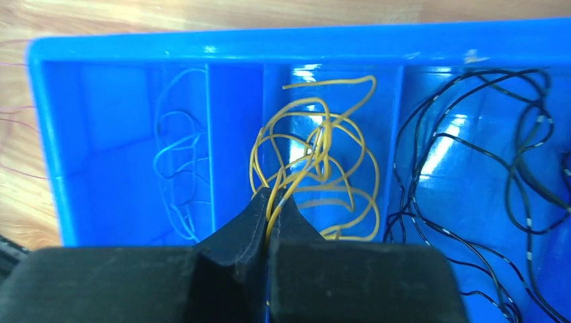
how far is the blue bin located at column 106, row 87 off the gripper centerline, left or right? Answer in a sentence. The sideways correction needed to align the end effector with the blue bin located at column 106, row 87 is 0.100 meters left.
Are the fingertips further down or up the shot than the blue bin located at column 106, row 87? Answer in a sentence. In the shot, the fingertips appear further down.
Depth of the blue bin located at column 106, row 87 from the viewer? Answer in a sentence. The blue bin located at column 106, row 87 sits 0.171 meters from the camera.
